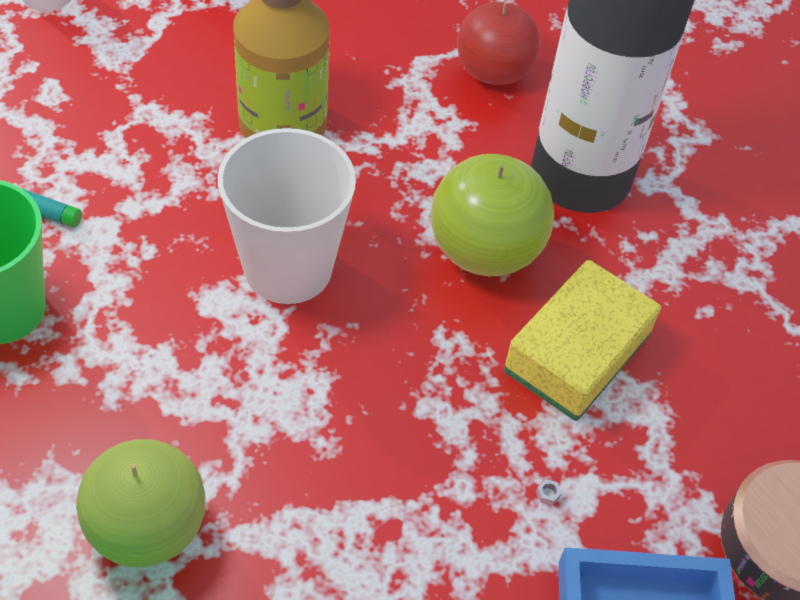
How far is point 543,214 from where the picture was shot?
78.0 centimetres

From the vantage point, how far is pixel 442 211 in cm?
78.4

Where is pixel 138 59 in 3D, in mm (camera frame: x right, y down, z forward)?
(-203, -187, 926)

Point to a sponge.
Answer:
(581, 339)

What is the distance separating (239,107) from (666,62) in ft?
1.006

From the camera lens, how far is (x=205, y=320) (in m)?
0.787

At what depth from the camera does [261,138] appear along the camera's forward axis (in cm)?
76.3

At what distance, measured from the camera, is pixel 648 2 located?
2.334 ft

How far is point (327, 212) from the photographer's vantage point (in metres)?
0.798

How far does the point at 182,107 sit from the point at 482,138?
22.7 centimetres

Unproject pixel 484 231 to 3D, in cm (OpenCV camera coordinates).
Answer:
(5.4, -4.4, 76.9)

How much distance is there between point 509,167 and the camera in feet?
2.571

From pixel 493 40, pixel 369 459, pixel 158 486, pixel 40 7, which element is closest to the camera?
pixel 158 486

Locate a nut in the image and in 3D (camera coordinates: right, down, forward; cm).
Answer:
(550, 486), at (9.2, 11.4, 72.9)

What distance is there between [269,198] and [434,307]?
13.3cm

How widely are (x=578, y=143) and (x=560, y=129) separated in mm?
16

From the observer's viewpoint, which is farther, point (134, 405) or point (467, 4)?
point (467, 4)

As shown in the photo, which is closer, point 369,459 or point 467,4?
point 369,459

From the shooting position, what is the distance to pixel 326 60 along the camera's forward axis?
2.740ft
